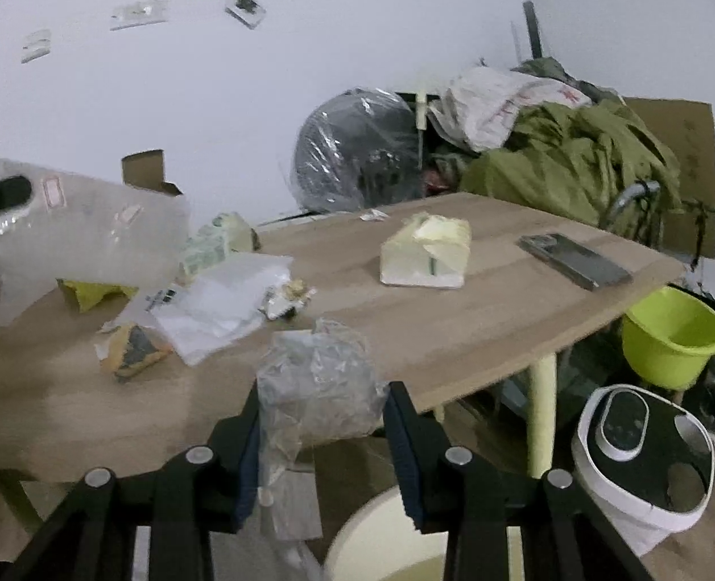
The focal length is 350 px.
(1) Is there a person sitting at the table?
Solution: No, nobody is sitting at the table.
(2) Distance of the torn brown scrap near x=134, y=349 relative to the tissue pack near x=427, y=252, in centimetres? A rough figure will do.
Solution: about 30 centimeters
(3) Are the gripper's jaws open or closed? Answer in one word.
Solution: Open
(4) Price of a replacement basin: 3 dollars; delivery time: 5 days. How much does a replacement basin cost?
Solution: 3 dollars
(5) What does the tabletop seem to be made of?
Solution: The tabletop seems to be made of wood or a wood-look board.
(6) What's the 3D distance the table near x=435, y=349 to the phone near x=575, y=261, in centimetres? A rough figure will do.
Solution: about 24 centimeters
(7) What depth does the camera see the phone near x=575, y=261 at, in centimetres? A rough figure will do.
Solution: about 36 centimeters
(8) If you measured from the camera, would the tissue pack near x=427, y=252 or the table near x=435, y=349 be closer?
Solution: the table
